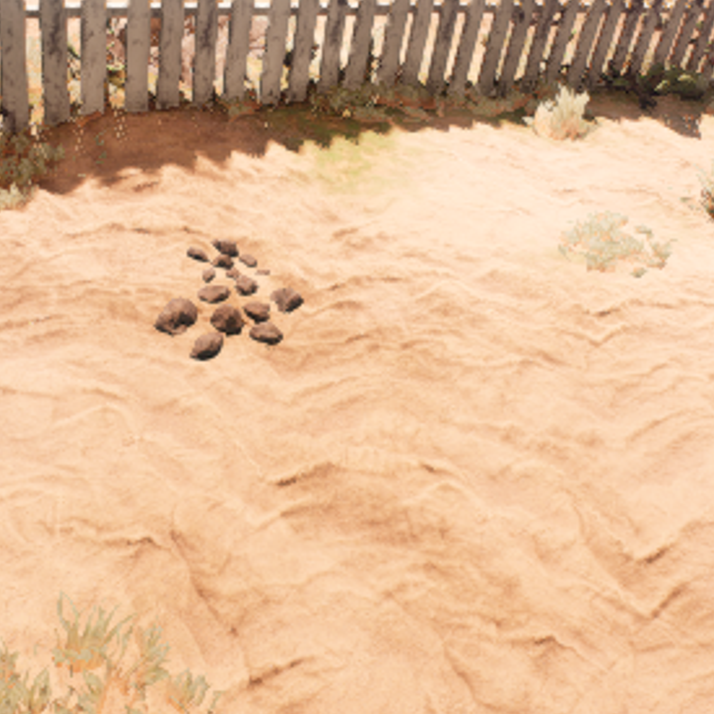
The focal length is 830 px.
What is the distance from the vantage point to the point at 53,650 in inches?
99.7

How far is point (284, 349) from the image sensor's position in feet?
13.1

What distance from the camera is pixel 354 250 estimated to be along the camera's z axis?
4754 mm

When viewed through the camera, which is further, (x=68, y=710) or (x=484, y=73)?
(x=484, y=73)

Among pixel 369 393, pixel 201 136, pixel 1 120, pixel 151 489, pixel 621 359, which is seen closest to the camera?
pixel 151 489

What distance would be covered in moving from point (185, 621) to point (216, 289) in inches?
73.1

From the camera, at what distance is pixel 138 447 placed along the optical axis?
10.8 feet

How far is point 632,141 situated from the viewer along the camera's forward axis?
256 inches

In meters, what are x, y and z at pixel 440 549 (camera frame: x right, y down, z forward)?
(0.29, 0.67, 3.22)

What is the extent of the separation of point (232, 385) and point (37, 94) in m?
2.82

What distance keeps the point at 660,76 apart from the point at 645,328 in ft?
14.9

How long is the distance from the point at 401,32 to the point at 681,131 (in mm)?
2596

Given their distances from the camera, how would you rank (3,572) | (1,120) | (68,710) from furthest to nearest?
(1,120) > (3,572) > (68,710)

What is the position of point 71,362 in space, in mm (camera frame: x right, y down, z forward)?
(-1271, 4, 3612)

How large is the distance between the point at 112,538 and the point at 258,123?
11.2 ft

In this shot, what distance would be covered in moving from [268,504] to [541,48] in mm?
5122

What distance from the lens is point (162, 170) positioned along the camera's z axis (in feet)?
16.0

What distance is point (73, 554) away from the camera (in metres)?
2.87

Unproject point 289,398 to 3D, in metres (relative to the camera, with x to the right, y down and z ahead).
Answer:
(-0.31, 0.15, 3.68)

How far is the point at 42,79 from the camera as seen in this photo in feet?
15.7

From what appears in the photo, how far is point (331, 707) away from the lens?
268 centimetres

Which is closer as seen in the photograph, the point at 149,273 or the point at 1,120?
the point at 149,273

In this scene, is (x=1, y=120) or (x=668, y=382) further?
(x=1, y=120)
